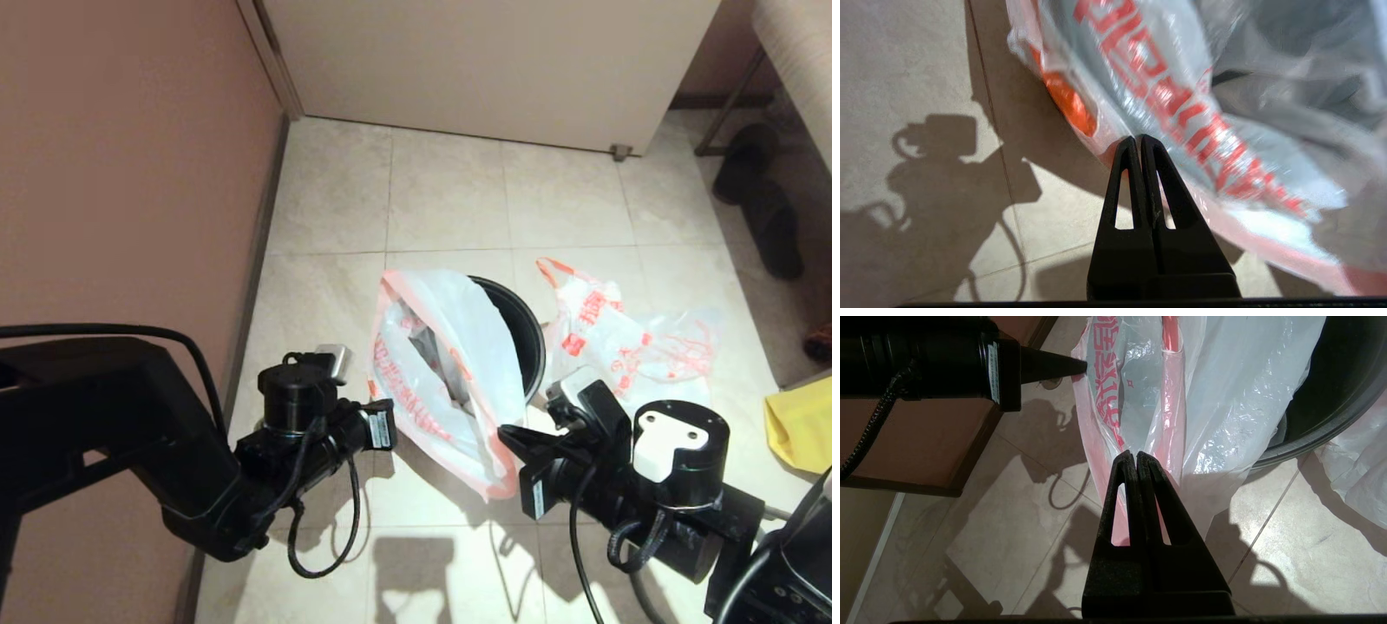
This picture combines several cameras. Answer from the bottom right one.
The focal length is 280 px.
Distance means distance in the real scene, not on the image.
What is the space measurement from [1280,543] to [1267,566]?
0.039m

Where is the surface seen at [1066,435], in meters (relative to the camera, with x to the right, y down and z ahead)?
(-0.101, -0.075, 0.580)

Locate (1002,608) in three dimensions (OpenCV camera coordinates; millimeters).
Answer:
(-235, 286, 579)

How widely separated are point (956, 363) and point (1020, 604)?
0.506 m

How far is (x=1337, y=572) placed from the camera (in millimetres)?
375

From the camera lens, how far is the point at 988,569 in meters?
0.612

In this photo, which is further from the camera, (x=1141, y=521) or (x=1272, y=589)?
(x=1272, y=589)

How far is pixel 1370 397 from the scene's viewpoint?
223mm

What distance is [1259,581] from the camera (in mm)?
409

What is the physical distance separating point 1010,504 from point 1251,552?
1.597ft

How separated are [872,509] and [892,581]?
197 mm

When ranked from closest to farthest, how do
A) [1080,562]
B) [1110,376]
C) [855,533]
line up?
[1110,376], [1080,562], [855,533]

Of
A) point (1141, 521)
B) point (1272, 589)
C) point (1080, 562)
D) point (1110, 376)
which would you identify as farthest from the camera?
point (1080, 562)

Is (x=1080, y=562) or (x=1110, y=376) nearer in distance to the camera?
(x=1110, y=376)

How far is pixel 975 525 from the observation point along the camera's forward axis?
25.64 inches

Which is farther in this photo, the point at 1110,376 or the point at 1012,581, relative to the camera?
the point at 1012,581

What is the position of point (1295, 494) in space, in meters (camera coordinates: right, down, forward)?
(0.271, 0.034, 0.411)

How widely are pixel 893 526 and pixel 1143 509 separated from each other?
938mm

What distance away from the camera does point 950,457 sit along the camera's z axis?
2.081 feet

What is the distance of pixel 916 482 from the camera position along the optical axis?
0.605m

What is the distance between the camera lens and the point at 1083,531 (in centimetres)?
53.3

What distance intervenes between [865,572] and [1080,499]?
2.348 feet

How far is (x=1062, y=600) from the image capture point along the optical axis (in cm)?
52.9
